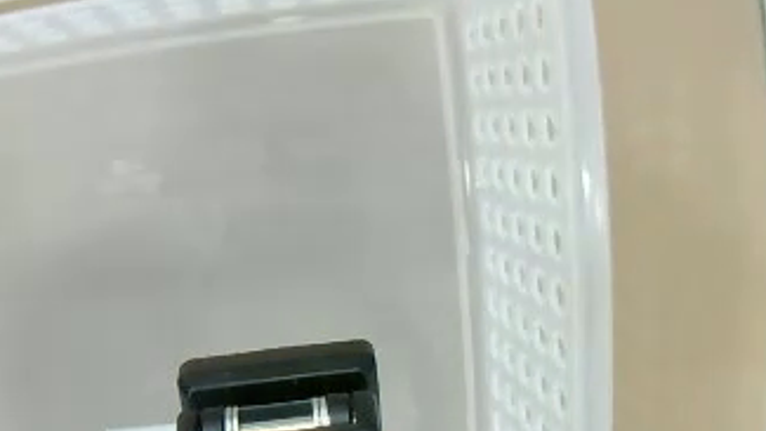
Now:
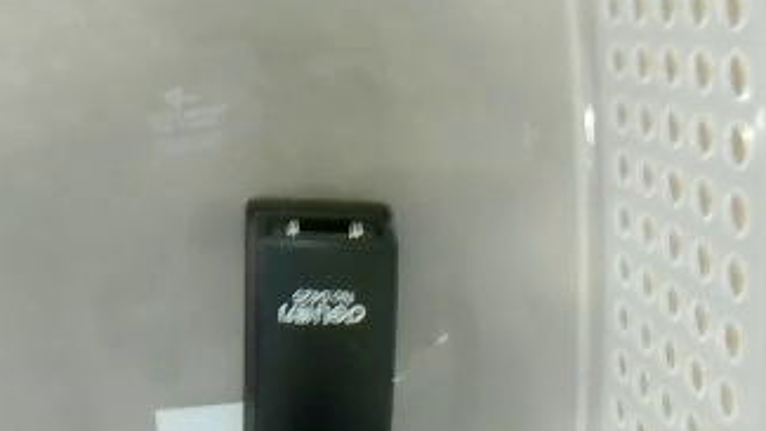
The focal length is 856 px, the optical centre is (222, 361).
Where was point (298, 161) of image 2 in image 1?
[220, 218]
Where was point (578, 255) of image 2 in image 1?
[461, 292]
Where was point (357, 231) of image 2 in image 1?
moved
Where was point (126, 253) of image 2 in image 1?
[80, 295]
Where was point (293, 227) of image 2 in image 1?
moved
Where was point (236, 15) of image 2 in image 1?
[168, 99]
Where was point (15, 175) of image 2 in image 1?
out of view
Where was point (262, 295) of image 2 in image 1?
moved
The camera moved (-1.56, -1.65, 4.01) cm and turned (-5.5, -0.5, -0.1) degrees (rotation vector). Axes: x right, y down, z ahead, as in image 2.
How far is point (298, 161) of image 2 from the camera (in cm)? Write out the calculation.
Same point in image 1: (220, 218)
Lens distortion: small
Corrected for the turn = (220, 218) rotated by (5.5, 0.5, 0.1) degrees = (228, 132)
Disparity in x = 228 - 298 = -70 px
Pixels from centre = 228 - 222 = 6 px
Depth = (focal length * move right - pixels from centre * move ahead) / disparity = (856 * (-1.56) - 6 * 4.01) / (-70) = (-1335.36 - 24.06) / (-70) = -1359.42 / (-70) = 19.4 cm
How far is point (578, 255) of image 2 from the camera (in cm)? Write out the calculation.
Same point in image 1: (461, 292)
Lens distortion: too large to triangulate
Depth by eye: about 19.2 cm
